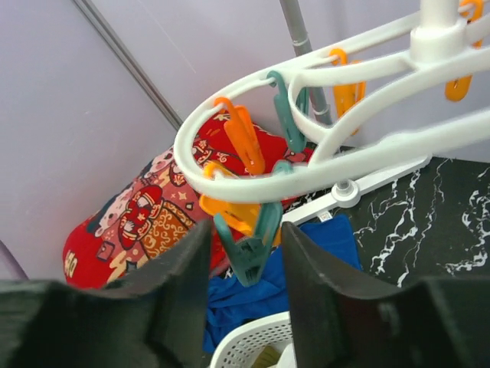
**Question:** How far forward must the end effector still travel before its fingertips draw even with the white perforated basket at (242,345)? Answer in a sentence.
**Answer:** The axial distance from the jaws to the white perforated basket at (242,345) is 3.9 cm.

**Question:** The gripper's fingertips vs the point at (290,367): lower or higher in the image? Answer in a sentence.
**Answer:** In the image, the gripper's fingertips appear higher than the point at (290,367).

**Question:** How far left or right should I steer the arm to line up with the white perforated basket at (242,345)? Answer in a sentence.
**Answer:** The TCP must translate sideways to align with the white perforated basket at (242,345), by 0.8 cm to the left.

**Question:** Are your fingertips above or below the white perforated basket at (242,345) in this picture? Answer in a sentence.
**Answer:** The fingertips appear above the white perforated basket at (242,345) in the picture.

